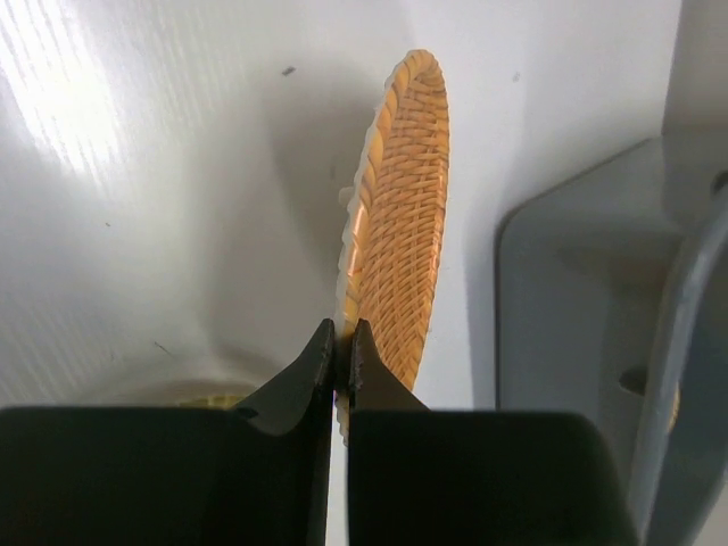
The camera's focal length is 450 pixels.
[request] Which is further into the scene, the surface at (25, 228) or the surface at (440, 361)?
[reply] The surface at (440, 361)
[request] Need depth of the surface at (680, 341) from the camera. (Unit: millimeters)
[reply] 246 mm
[request] I want to know how far the surface at (555, 127) is from the surface at (680, 341). (Unit: millimeters)
[reply] 203 mm
[request] Checking: how far is the surface at (555, 127) from my camera right now (millimeters)?
[reply] 369 mm
[request] Between the surface at (675, 196) and the surface at (200, 48), how far is it (millimeters)?
[reply] 302 mm
